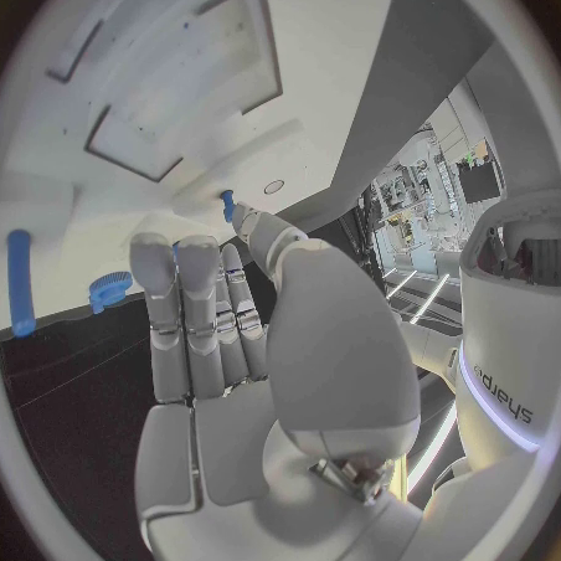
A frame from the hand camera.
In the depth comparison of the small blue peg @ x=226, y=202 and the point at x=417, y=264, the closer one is the small blue peg @ x=226, y=202.
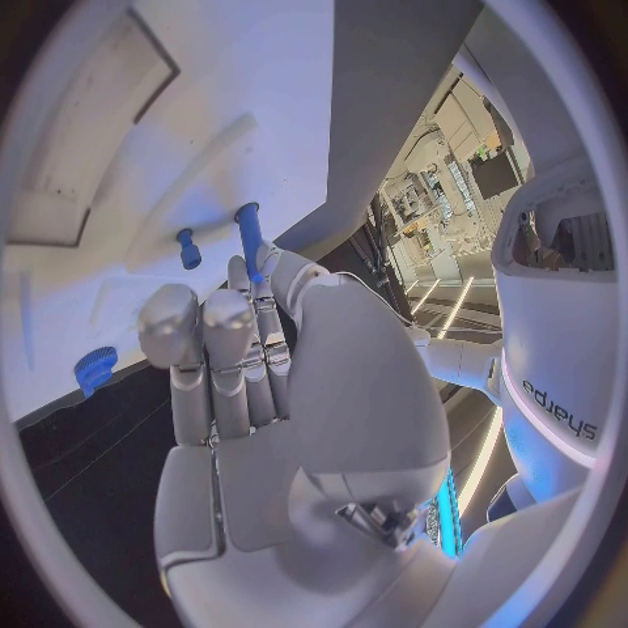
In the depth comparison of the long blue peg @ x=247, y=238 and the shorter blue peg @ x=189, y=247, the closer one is the shorter blue peg.
